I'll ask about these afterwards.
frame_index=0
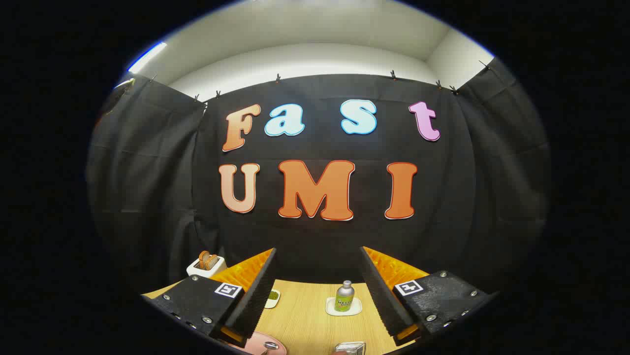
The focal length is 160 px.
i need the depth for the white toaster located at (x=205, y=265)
433 mm
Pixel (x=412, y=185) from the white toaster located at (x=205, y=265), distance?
988 mm
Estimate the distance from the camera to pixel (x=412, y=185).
682 mm
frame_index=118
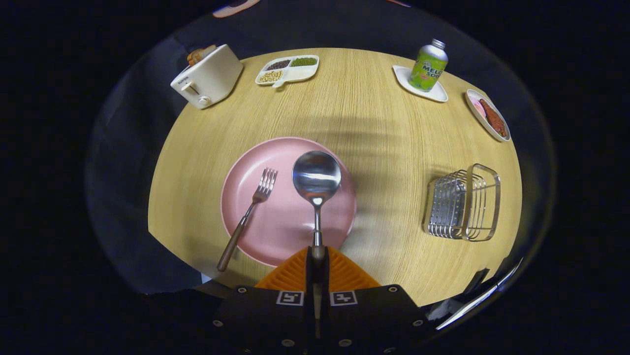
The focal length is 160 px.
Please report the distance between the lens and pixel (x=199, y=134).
311 mm
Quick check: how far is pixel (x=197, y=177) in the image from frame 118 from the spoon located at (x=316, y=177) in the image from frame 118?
300 mm
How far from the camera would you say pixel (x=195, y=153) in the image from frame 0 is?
828 mm
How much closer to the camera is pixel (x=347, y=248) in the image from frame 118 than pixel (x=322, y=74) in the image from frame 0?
545 mm
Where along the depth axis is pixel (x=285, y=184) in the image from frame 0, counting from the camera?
764 mm
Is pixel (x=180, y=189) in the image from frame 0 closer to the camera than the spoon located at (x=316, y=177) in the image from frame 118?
no
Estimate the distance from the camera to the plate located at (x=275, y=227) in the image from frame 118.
236 mm
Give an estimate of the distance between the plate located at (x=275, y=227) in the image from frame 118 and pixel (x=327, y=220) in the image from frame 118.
81 mm
